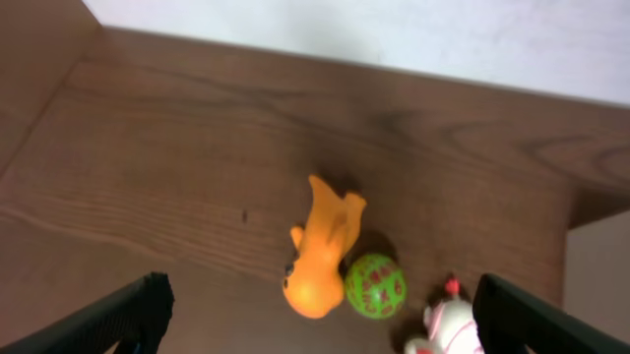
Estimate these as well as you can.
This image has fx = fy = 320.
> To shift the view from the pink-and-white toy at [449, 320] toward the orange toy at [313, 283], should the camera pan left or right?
left
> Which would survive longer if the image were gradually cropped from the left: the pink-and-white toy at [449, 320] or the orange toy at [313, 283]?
the pink-and-white toy
